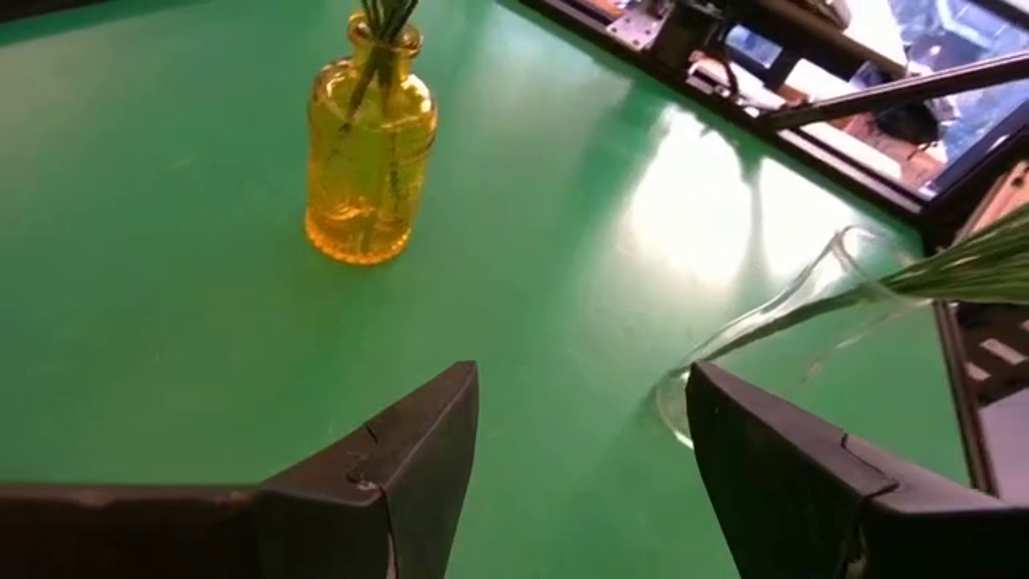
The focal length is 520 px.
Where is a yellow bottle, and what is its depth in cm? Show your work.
Pixel: (373, 105)
Opposite edges: (309, 127), (427, 155)
Size in the image = √((427 - 309)² + (155 - 127)²) = 121 px
Actual size ≈ 6.1 cm
Distance from the camera = focal length × actual size / size in the image = 520 × 6.1 / 121 = 26.2 cm
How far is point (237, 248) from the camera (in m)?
0.305
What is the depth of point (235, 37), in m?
0.420
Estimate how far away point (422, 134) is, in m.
0.277
